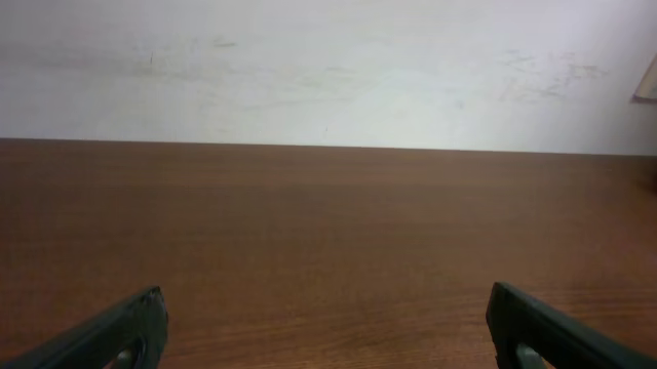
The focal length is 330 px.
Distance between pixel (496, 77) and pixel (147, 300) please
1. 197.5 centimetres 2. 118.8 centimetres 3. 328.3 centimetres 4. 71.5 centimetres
4
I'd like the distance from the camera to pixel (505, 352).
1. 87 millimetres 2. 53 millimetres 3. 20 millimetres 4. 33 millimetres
1
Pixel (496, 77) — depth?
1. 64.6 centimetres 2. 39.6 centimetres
1
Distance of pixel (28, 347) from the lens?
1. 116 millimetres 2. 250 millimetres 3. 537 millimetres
2
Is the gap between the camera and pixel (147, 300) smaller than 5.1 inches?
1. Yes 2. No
1
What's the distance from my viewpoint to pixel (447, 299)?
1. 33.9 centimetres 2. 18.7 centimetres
1
